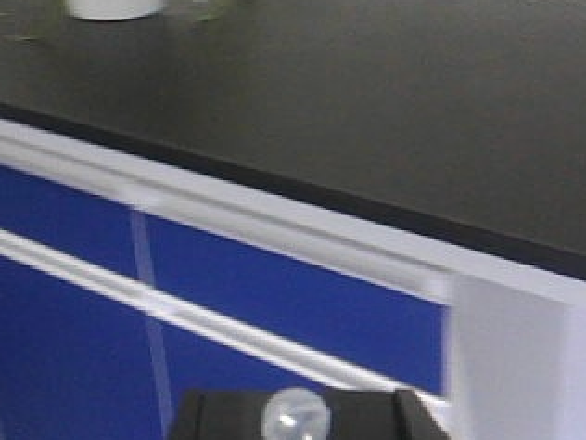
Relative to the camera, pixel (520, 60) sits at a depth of 107.0 centimeters.
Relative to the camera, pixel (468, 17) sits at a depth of 123.7 centimeters.
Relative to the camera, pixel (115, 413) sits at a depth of 119.7 centimeters.
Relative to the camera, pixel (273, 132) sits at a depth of 90.3 centimeters.
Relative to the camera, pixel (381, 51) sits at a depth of 112.1 centimeters.
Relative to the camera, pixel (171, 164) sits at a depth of 89.7 centimeters.
